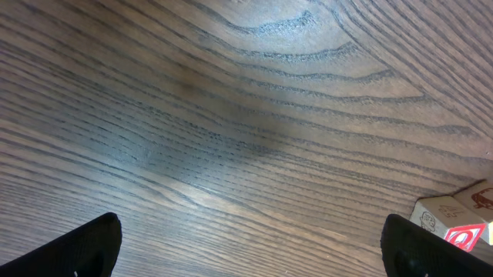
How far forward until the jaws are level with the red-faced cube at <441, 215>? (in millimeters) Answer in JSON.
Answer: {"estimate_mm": 69}
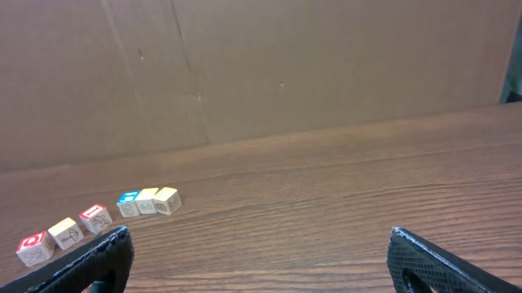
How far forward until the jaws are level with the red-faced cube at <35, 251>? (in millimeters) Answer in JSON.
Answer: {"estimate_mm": 198}
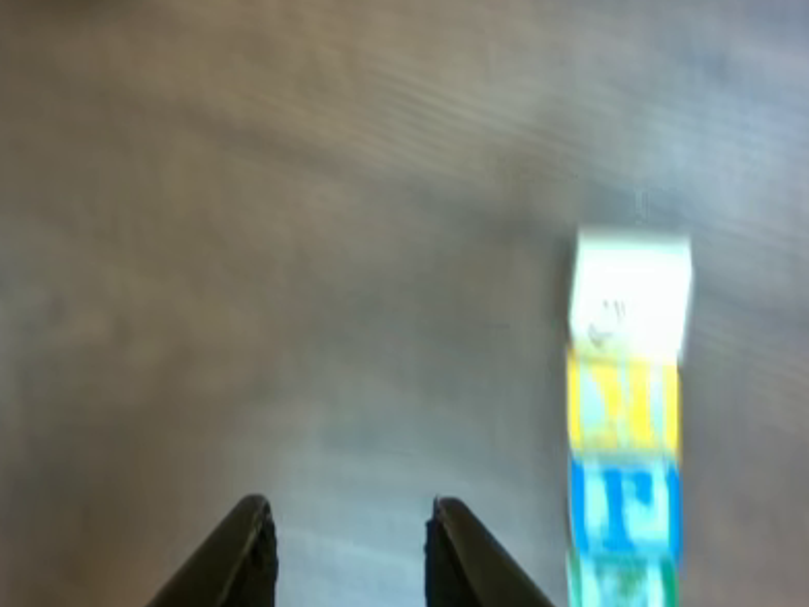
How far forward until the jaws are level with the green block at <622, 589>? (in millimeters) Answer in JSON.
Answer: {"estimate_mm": 78}
